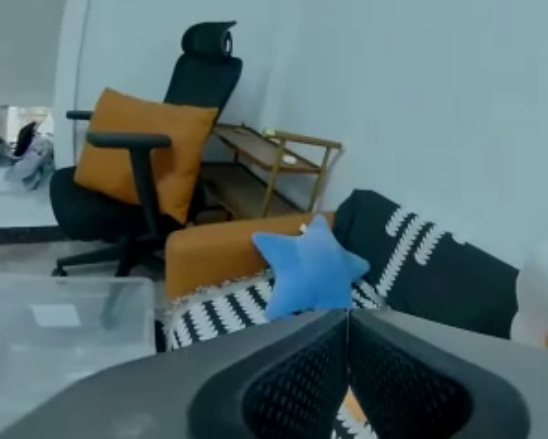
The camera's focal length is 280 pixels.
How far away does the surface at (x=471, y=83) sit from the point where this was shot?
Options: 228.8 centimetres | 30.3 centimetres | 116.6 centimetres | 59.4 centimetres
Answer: 59.4 centimetres
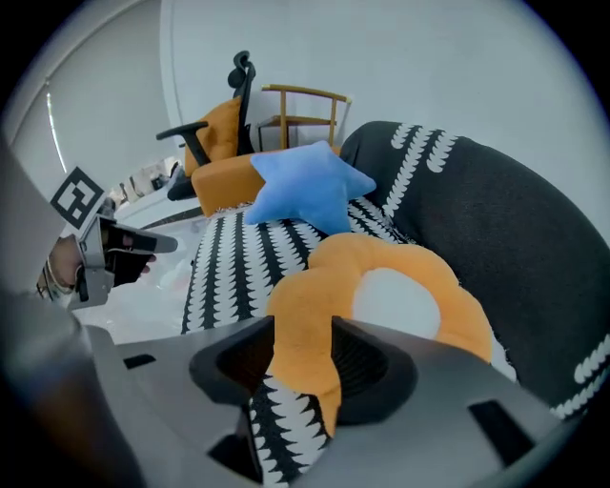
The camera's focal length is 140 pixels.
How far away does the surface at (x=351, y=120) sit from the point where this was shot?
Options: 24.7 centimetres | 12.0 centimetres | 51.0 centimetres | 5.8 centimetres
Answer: 51.0 centimetres
